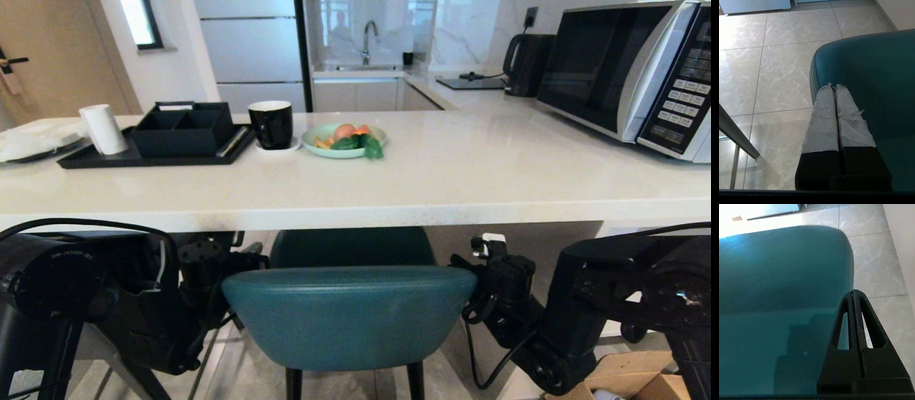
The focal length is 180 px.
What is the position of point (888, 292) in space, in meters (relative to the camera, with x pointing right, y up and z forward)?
(0.380, 0.051, 0.897)

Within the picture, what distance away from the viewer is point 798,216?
5.475ft

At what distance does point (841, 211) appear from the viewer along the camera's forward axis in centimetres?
149.7

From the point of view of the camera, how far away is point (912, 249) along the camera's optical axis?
0.632 metres

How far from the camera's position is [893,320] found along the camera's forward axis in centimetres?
79.1

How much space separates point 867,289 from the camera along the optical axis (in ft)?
3.102

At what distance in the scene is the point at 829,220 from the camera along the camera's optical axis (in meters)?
1.505

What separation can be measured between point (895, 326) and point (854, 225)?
0.918 m

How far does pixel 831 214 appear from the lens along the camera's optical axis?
60.80 inches

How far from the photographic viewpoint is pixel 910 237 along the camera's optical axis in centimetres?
64.4

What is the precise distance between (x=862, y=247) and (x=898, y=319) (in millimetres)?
605

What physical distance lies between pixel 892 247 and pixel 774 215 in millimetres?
1225

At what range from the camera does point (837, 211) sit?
154.1cm

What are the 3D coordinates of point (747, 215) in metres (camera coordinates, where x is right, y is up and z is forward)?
(-0.670, 0.848, 1.822)

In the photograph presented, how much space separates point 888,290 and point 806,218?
1.093 m

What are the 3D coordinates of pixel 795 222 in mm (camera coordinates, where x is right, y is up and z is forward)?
(-184, 714, 1623)

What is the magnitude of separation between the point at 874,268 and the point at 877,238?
0.998 ft
